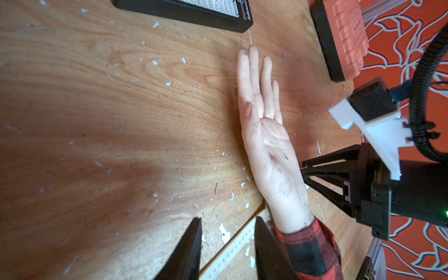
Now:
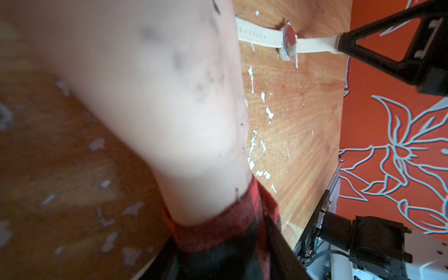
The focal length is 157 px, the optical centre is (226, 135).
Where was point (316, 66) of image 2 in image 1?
[333, 148]
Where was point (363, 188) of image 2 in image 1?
[411, 261]
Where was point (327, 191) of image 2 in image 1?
[368, 258]
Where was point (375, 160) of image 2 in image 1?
[416, 227]
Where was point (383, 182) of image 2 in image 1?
[435, 254]
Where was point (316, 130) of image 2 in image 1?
hidden
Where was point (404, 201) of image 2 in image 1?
out of view
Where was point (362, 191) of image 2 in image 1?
[414, 265]
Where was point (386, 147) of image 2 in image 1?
hidden
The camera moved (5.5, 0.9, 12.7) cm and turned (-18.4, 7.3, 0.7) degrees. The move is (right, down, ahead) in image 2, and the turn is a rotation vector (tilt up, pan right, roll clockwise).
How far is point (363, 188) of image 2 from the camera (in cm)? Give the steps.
In image 1: (411, 261)
Lens distortion: small, but non-square pixels can throw off triangulation
Depth by eye ≈ 58.3 cm
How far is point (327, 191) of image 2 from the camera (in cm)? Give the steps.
In image 1: (368, 258)
Lens distortion: small, but non-square pixels can throw off triangulation
Depth by eye ≈ 43.7 cm
